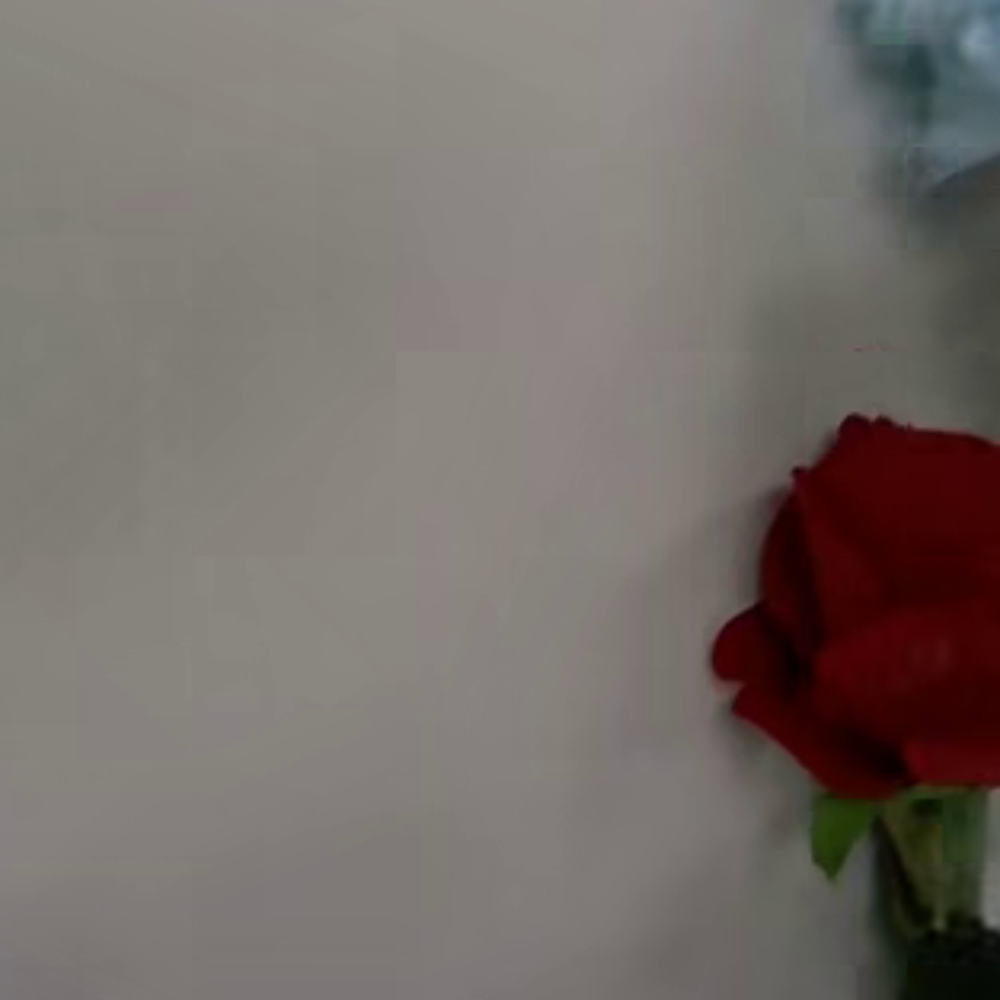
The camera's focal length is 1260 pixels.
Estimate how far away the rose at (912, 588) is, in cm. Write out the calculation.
Physical size ≈ 6.3 cm
Edges: (912, 429), (912, 784)
Size in pixels = 784 - 429 = 355 px
Distance from the camera = focal length · physical size / size in pixels = 1260 · 6.3 / 355 = 22.4 cm
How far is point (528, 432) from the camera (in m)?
0.239
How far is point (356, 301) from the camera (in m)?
0.226
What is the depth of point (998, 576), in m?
0.211
